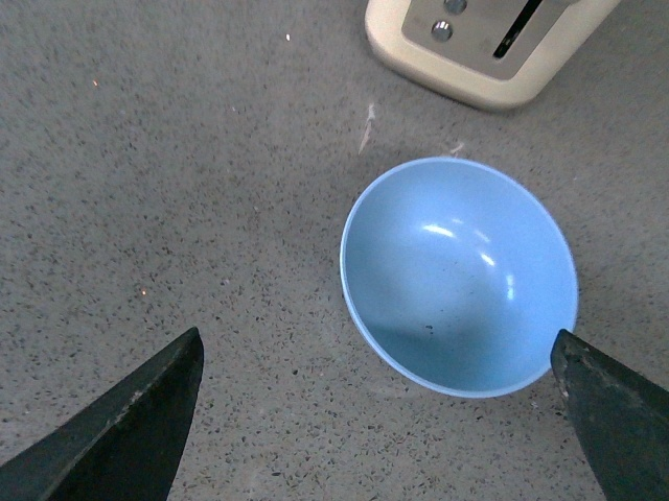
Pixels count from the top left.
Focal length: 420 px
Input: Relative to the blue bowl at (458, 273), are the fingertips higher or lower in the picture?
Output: lower
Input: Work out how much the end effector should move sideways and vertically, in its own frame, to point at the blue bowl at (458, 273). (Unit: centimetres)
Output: 7.4 to the right, 8.0 down
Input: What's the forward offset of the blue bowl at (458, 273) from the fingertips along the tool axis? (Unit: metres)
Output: 0.158
